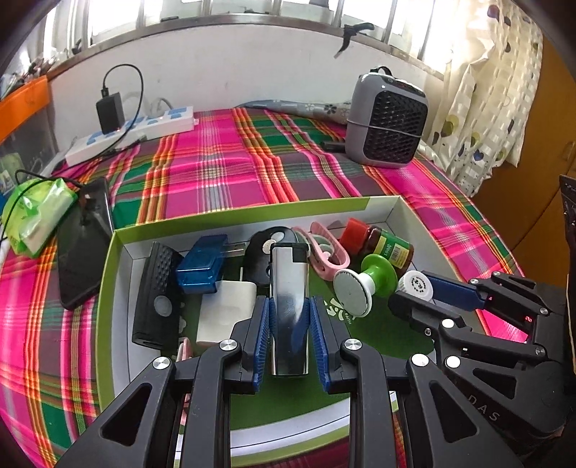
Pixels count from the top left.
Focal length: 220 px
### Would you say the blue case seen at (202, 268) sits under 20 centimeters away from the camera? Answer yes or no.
Yes.

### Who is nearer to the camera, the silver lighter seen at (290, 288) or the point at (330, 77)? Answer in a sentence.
Between the silver lighter seen at (290, 288) and the point at (330, 77), the one that comes first in depth is the silver lighter seen at (290, 288).

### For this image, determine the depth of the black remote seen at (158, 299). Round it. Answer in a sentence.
The black remote seen at (158, 299) sits 11 centimeters from the camera.

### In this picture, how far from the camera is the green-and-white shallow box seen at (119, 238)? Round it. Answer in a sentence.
Measured from the camera, the green-and-white shallow box seen at (119, 238) is 12 centimeters away.

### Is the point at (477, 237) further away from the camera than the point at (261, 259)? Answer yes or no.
Yes.

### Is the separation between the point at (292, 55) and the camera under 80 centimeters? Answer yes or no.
Yes.

